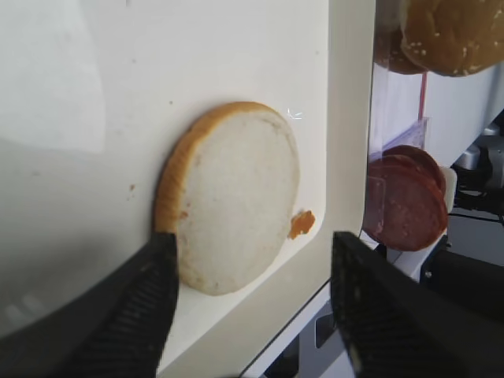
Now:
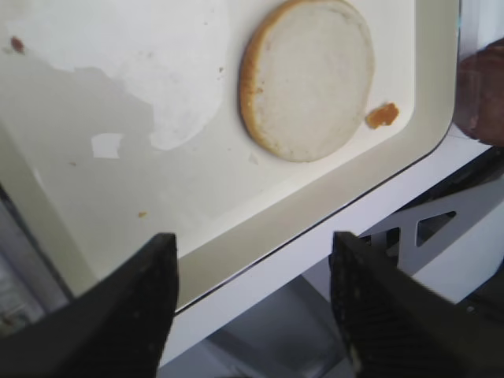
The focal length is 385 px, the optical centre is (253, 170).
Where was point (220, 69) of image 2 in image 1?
[132, 187]
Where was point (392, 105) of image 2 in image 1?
[309, 212]
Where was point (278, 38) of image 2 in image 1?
[208, 152]
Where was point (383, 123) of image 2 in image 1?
[301, 232]
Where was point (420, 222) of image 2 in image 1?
[318, 320]
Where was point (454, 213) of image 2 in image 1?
hidden
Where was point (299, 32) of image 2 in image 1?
[231, 145]
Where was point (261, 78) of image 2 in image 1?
[187, 199]
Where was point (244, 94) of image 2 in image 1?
[162, 217]
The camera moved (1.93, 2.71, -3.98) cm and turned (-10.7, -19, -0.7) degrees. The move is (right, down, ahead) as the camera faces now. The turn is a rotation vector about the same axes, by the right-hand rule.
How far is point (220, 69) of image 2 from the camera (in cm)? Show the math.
Match in image 1: (132, 187)
Lens distortion: small
Without the rotation = (132, 187) rotated by (10.7, 19, 0.7) degrees = (264, 114)
Parallax in y = 114 − 69 = 45 px
Pixels from centre = 114 − 170 = -56 px
Depth = (focal length × move down − pixels from centre × move ahead) ÷ parallax = (385 × 2.71 − (-56) × (-3.98)) ÷ 45 = (1043.35 − 222.88) ÷ 45 = 820.47 ÷ 45 = 18.2 cm
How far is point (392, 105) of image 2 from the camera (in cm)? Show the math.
Match in image 1: (309, 212)
Lens distortion: small
Without the rotation = (309, 212) rotated by (10.7, 19, 0.7) degrees = (451, 141)
Parallax in x = 451 − 392 = 59 px
Pixels from centre = 451 − 253 = 198 px
Depth = (focal length × move right − pixels from centre × move ahead) ÷ parallax = (385 × 1.93 − 198 × (-3.98)) ÷ 59 = (743.05 − (-788.04)) ÷ 59 = 1531.09 ÷ 59 = 26.0 cm
